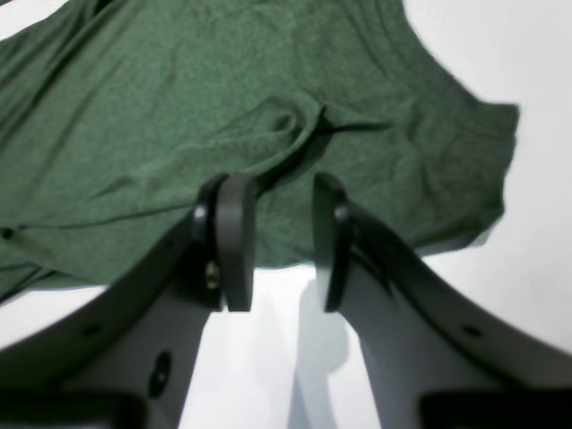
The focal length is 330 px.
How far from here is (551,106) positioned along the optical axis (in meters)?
0.19

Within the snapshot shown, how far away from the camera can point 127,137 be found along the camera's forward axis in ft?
0.95

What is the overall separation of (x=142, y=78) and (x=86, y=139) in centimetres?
7.6

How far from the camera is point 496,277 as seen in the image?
0.17 m

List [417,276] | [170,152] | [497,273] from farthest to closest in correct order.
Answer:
[170,152]
[497,273]
[417,276]

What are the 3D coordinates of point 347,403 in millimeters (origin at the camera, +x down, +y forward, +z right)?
(101, 172, 33)

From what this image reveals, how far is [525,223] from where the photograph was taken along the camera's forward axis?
0.18 metres

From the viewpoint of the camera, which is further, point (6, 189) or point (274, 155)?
point (6, 189)

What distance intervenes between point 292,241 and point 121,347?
151 millimetres

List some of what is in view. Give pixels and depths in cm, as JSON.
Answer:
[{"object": "T-shirt", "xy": [157, 119], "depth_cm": 28.5}]

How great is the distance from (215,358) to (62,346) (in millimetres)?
159

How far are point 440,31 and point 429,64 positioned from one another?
0.116ft

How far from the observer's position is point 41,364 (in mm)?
49

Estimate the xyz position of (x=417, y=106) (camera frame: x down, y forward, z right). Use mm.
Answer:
(-72, 216, 89)

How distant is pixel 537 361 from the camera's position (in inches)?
1.83

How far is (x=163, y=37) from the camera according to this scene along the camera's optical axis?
323mm

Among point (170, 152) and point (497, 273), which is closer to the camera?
point (497, 273)

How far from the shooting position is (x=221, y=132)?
260 millimetres
